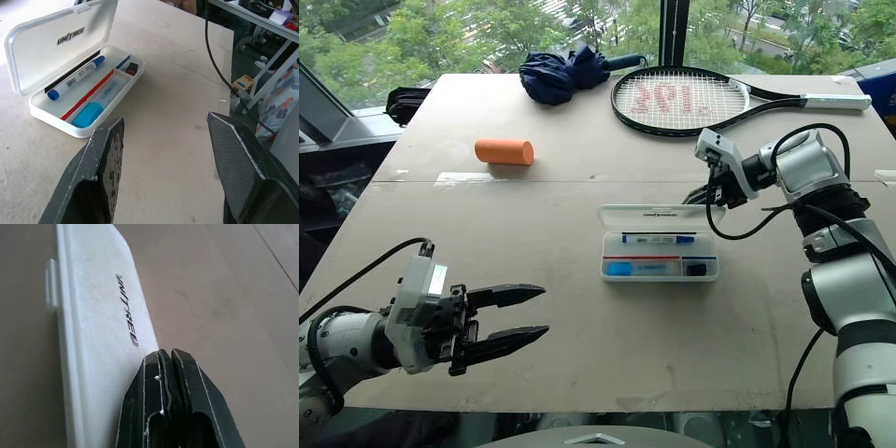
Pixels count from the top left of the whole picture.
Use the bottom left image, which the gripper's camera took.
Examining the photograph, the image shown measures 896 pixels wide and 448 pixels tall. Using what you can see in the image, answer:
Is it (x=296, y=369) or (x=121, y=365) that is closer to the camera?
(x=121, y=365)

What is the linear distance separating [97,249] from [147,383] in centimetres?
9.4

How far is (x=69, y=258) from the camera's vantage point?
92mm

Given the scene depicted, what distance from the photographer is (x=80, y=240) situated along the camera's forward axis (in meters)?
0.103

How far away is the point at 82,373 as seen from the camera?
0.225ft

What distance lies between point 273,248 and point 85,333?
203mm

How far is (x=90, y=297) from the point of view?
0.301 feet

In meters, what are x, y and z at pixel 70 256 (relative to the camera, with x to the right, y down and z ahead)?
(-0.039, -0.041, 0.093)

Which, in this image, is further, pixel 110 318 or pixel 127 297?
pixel 127 297

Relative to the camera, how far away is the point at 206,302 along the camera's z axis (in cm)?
16.8

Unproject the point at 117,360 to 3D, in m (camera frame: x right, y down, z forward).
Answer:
(-0.014, 0.012, 0.087)

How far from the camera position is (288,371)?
13.5 centimetres

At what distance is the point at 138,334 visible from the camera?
11.4 cm

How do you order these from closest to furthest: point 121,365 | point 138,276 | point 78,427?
point 78,427, point 121,365, point 138,276

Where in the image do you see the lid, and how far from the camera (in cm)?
(100, 336), 8.5 cm

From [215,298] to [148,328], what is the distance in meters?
0.077

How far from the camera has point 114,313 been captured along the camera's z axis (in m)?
0.103

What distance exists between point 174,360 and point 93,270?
0.229ft
